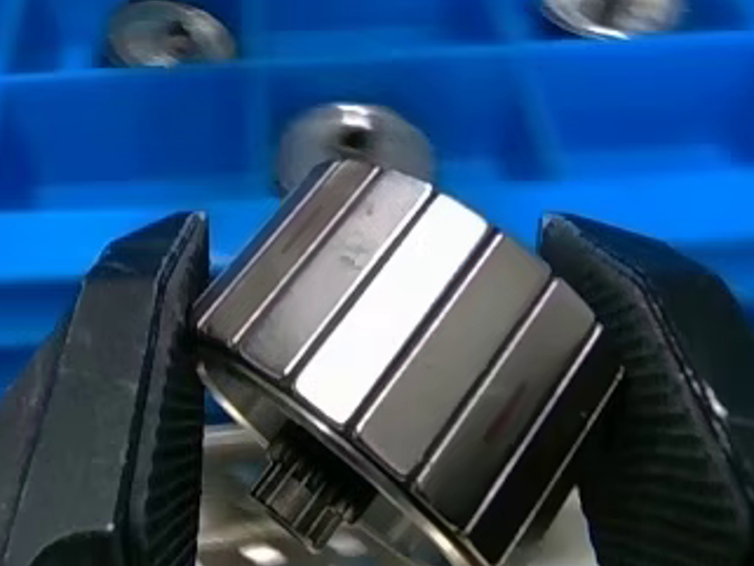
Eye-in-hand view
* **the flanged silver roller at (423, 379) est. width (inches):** 1.3
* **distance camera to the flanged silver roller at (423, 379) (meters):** 0.074
